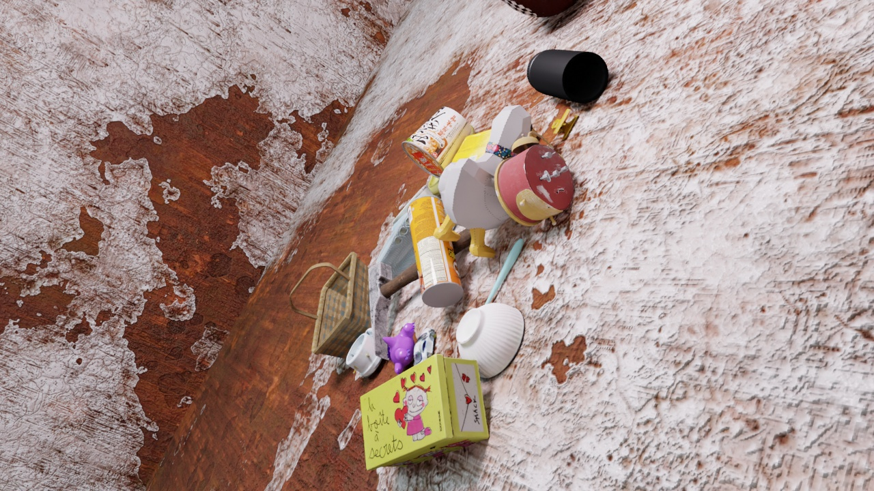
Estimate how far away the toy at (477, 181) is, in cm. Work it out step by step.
Edge pixels: (515, 105), (478, 256)
True span parallel to the image plane ≈ 26.9 cm
Span in the image = √((515 − 478)² + (256 − 105)²) = 155 px
Focal length ≈ 630 px
Depth = focal length × true span / span in the image = 630 × 26.9 / 155 = 109.3 cm
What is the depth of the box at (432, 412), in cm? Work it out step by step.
Edge pixels: (361, 420), (483, 400)
True span parallel to the image plane ≈ 18.6 cm
Span in the image = √((483 − 361)² + (420 − 400)²) = 124 px
Depth = focal length × true span / span in the image = 630 × 18.6 / 124 = 94.5 cm
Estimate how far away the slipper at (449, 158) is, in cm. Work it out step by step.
Edge pixels: (469, 123), (430, 192)
True span parallel to the image plane ≈ 18.8 cm
Span in the image = √((469 − 430)² + (192 − 123)²) = 79 px
Depth = focal length × true span / span in the image = 630 × 18.8 / 79 = 149.9 cm
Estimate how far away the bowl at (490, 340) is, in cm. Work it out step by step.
Edge pixels: (489, 303), (489, 378)
True span parallel to the image plane ≈ 11.4 cm
Span in the image = 378 − 303 = 75 px
Depth = focal length × true span / span in the image = 630 × 11.4 / 75 = 95.8 cm
